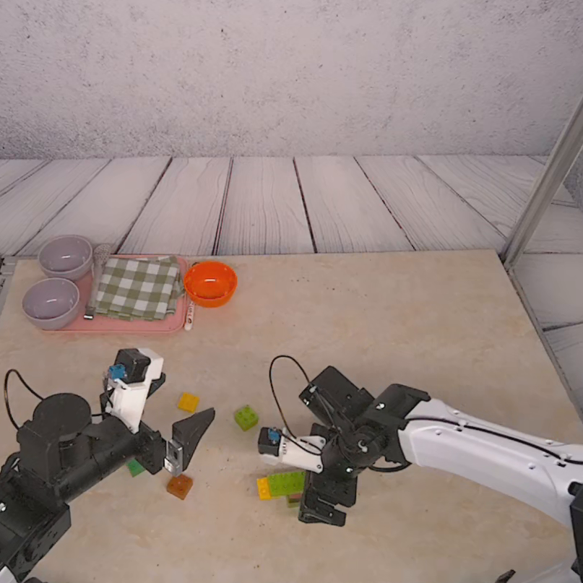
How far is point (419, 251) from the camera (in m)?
1.27
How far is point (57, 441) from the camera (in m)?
0.52
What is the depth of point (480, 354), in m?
1.07
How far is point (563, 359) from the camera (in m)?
1.10
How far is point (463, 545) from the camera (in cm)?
84.1
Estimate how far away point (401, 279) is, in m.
1.20
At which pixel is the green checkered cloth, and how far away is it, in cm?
(147, 287), 116.6 cm
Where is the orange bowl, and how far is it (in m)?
(213, 284), 1.144 m
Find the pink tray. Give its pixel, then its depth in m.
(88, 321), 1.114 m
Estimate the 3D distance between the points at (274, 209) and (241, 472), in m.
0.56
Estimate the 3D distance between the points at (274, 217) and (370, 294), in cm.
26.5
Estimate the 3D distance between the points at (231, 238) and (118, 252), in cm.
26.8
